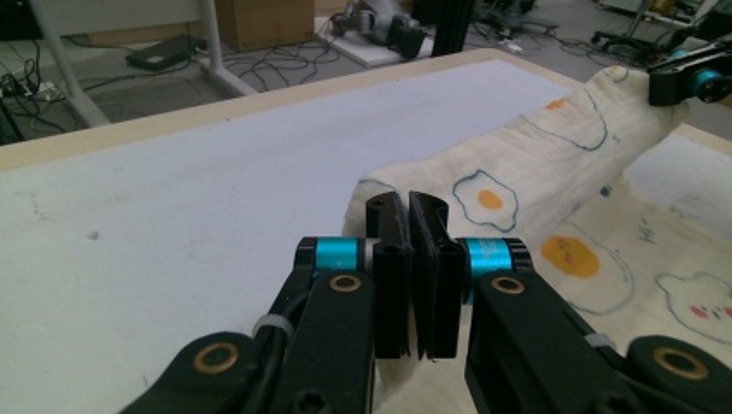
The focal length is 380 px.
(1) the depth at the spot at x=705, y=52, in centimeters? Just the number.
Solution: 23.5
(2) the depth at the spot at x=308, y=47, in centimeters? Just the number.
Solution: 233.2
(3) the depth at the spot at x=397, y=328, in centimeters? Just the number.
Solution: 8.0
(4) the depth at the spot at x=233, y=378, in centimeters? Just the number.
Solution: 5.2
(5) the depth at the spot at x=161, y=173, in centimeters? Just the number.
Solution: 26.5
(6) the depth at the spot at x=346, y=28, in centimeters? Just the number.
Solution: 240.8
